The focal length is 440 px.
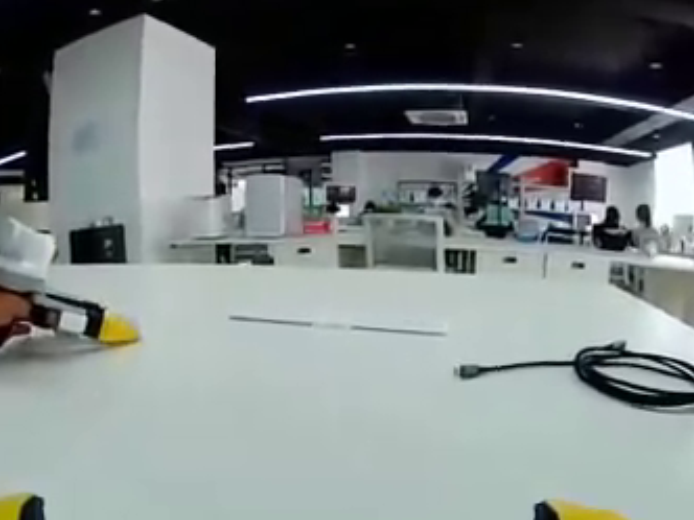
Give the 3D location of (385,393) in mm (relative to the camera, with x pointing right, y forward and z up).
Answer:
(34, 353, -109)

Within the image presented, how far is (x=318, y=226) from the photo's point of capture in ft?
11.133

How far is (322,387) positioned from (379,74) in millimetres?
5044

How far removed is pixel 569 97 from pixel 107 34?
16.443ft

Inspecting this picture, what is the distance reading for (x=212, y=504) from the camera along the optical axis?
0.192 metres

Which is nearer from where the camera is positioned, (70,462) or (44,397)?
(70,462)

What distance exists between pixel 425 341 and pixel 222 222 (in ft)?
8.637

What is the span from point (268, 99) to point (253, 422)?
5.589 meters

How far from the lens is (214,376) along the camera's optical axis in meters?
0.379

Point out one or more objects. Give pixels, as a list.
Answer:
- cable (634, 372)

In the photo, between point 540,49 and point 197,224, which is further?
point 540,49

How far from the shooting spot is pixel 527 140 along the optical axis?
6.079 meters

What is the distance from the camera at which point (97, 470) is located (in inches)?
8.13

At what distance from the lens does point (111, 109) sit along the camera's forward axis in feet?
9.296

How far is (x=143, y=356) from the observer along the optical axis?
0.432m

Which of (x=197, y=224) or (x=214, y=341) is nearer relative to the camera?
(x=214, y=341)

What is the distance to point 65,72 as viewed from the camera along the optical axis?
2891mm

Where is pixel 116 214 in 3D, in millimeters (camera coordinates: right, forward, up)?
(-1650, 2876, 373)
